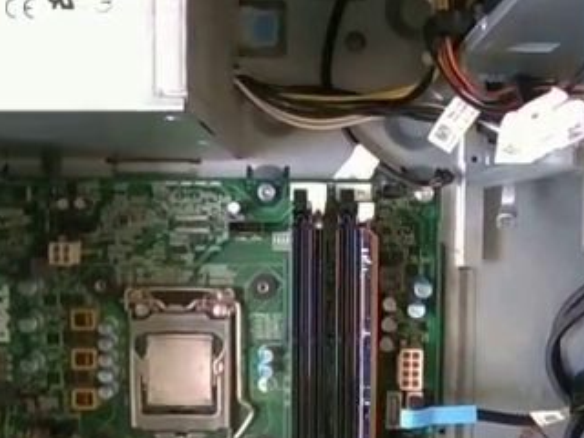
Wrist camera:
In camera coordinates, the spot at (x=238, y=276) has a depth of 33.2 cm.
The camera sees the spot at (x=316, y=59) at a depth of 34.1 cm.
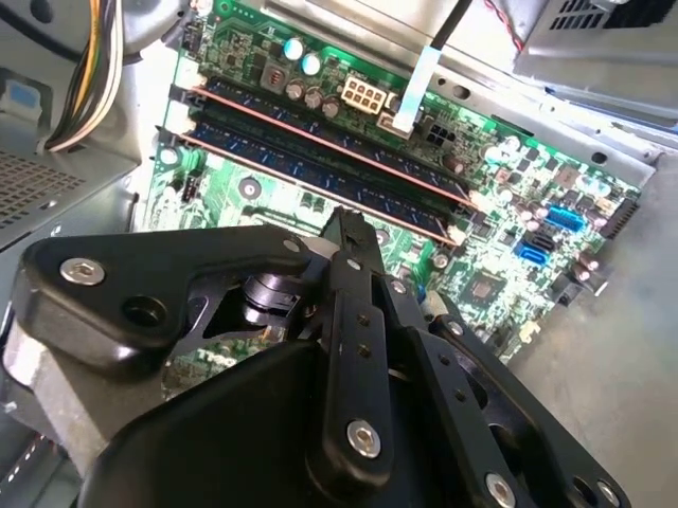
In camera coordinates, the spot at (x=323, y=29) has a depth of 19.5 cm.
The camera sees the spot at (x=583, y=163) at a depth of 21.4 cm.
